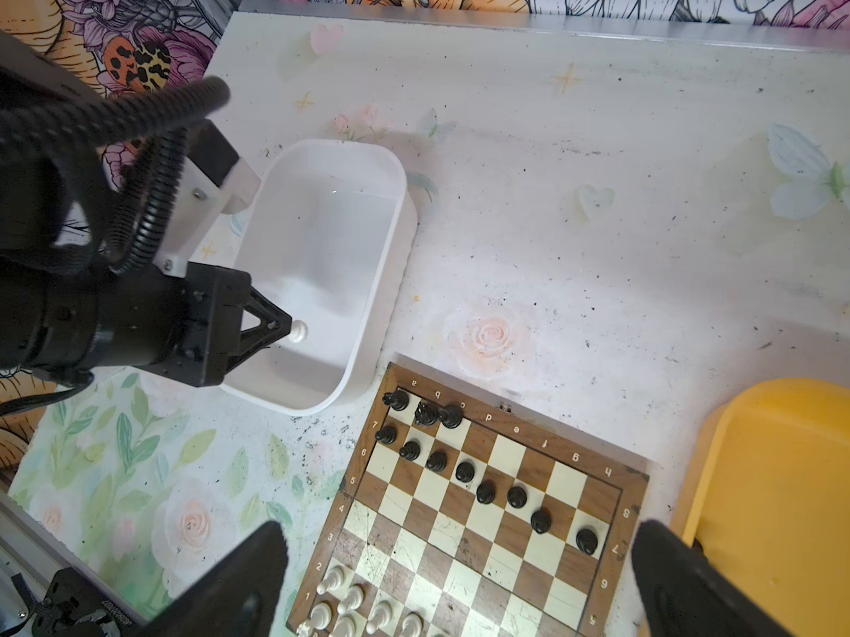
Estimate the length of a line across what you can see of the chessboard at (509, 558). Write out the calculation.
Real size ≈ 24.1 cm
Edge pixels: (336, 494), (613, 596)
Size in the image = sqrt((613 - 336)^2 + (596 - 494)^2) = 295 px
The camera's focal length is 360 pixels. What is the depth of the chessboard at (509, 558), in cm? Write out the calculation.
Distance from the camera = focal length * real size / size in the image = 360 * 24.1 / 295 = 29.4 cm
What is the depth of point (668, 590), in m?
0.08
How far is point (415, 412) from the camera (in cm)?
31.3
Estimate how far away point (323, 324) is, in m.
0.39
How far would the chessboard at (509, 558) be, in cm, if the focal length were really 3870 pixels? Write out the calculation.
Distance from the camera = focal length * real size / size in the image = 3870 * 24.1 / 295 = 316.2 cm
